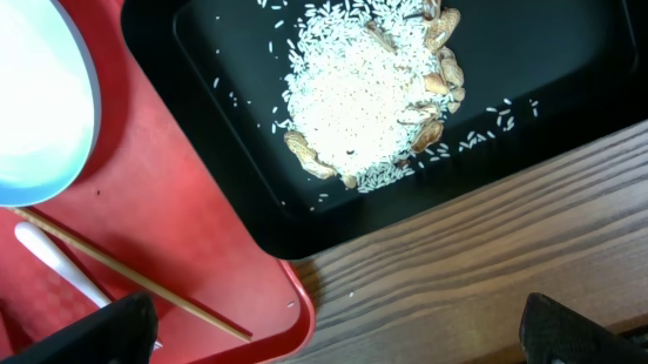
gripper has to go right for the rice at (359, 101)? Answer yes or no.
Yes
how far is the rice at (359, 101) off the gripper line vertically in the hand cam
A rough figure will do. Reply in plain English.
Shift 1 centimetre up to line up.
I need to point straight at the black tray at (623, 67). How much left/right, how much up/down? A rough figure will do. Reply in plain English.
Move 17 centimetres right and 3 centimetres up.
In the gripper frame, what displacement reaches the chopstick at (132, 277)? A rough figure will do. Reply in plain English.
Shift 17 centimetres left, 14 centimetres down and 18 centimetres forward.
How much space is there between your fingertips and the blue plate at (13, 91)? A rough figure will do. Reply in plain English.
The blue plate at (13, 91) is 30 centimetres away.
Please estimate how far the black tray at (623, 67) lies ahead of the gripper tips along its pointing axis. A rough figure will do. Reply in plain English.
About 16 centimetres, forward only.
